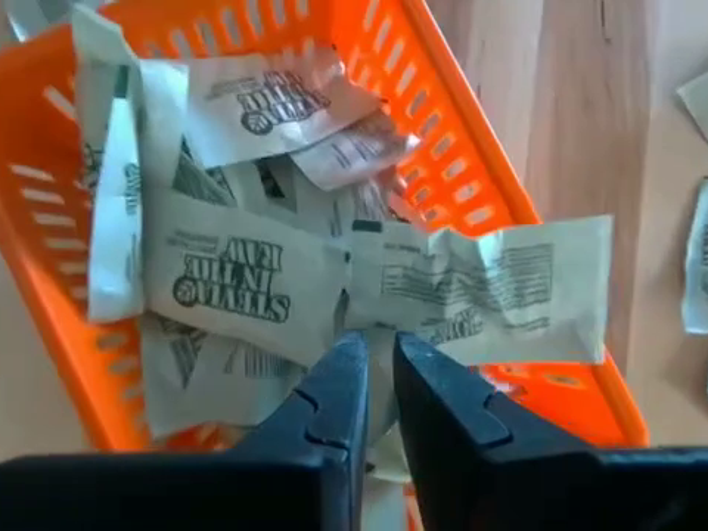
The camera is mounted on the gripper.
Operator: What is the depth gap between the gripper fingertips and the orange tray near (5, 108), along the approach direction only? [millimeters] No need to be exact. Format: JSON
Robot: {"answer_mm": 29}
Operator: Relative to my fingertips, how far to the side is the orange tray? [millimeters] No need to be exact. Format: JSON Use signs: + is left.
Robot: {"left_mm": 94}
Operator: Looking through the gripper camera, what's the vertical distance between the gripper's aim line and the orange tray? [millimeters] No need to be exact. Format: JSON Use signs: + is up.
Robot: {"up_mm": 51}
